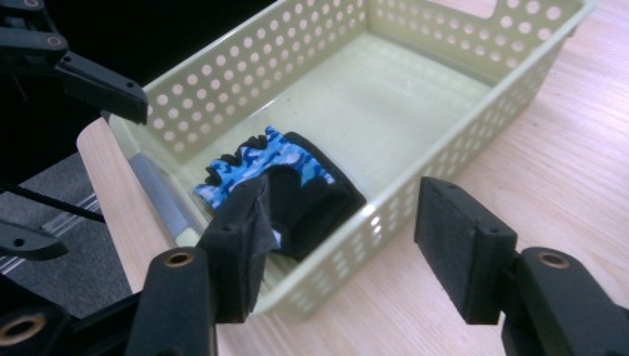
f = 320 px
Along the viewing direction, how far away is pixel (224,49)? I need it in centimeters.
~28.0 centimeters.

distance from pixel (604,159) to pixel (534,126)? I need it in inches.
~1.9 inches.

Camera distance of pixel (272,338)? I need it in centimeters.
~21.4 centimeters.

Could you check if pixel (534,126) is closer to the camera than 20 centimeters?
No.

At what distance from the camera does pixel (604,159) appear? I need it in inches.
~9.0 inches.

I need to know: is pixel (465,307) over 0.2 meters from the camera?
No.

